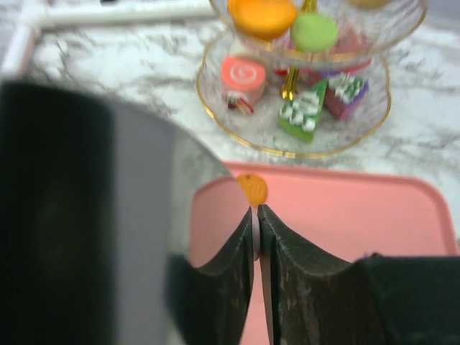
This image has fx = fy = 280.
Question: Should the gripper head left in the camera's view if it wants to get sideways closer to the green wedge cake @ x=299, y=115?
Answer: no

Question: Someone sharing the camera's viewpoint is told to glance toward the pink tray @ x=355, y=215. With 12 o'clock straight ahead, should they glance nearer 3 o'clock or 9 o'clock?
Answer: 3 o'clock

